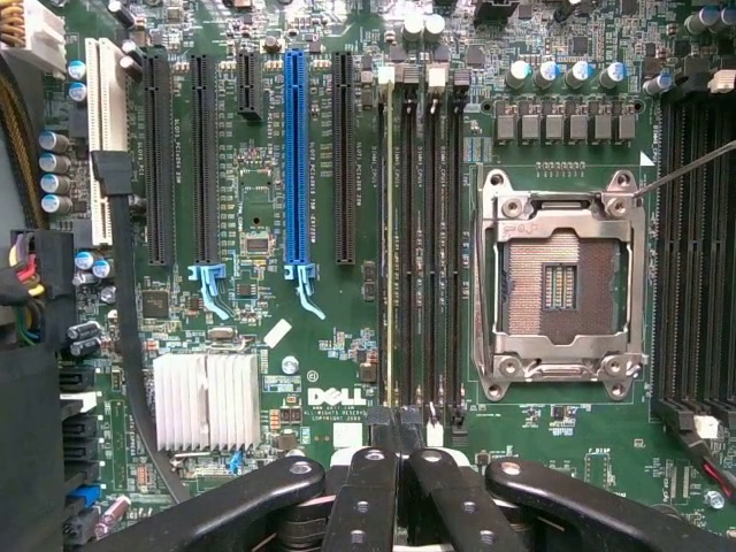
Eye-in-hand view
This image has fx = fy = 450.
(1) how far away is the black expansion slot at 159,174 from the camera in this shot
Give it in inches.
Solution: 7.8 inches
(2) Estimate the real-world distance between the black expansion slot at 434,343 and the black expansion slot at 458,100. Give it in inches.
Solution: 4.1 inches
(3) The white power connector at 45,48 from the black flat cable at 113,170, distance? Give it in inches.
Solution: 2.4 inches
